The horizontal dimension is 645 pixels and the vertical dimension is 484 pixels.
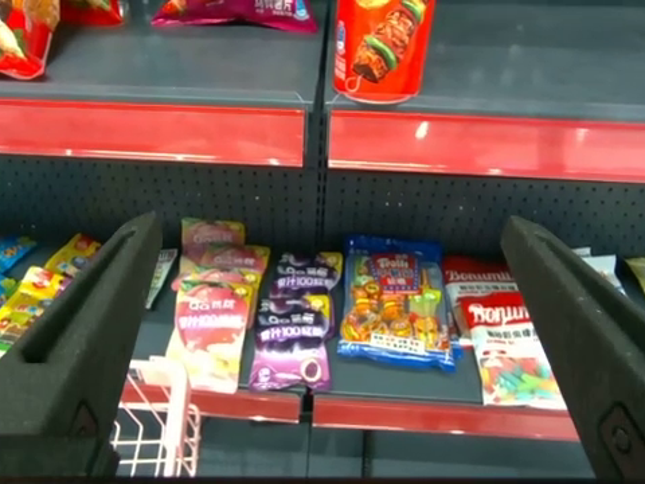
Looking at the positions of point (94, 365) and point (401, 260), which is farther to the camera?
point (401, 260)

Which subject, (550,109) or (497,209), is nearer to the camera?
(550,109)

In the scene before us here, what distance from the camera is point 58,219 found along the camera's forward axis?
0.764 metres

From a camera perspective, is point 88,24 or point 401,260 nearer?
point 88,24

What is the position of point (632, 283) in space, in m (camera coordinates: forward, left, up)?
(0.760, -0.526, -0.070)

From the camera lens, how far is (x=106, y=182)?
70.9 centimetres

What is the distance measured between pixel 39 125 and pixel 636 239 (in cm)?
88.9

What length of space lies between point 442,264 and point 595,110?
473 mm

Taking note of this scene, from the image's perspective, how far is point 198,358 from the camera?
1.943 feet

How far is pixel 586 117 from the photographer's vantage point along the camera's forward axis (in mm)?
298

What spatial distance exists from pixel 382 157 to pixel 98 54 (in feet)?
0.876

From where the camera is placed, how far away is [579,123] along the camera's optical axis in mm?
298

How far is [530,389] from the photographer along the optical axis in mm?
591

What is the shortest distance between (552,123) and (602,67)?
11.5cm

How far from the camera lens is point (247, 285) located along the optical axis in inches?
26.23

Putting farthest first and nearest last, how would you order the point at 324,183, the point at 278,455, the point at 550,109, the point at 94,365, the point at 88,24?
1. the point at 278,455
2. the point at 324,183
3. the point at 88,24
4. the point at 550,109
5. the point at 94,365

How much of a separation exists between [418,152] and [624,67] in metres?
0.202

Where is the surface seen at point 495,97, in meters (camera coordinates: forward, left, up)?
(0.309, -0.120, 0.100)

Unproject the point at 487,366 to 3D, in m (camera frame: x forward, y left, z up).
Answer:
(0.610, -0.228, -0.173)

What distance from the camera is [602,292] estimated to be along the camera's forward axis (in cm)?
9.7

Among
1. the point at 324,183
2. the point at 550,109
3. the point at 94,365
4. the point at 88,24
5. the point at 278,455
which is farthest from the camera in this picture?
the point at 278,455

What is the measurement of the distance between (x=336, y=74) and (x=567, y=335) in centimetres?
26.8

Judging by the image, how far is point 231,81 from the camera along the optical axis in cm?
32.6
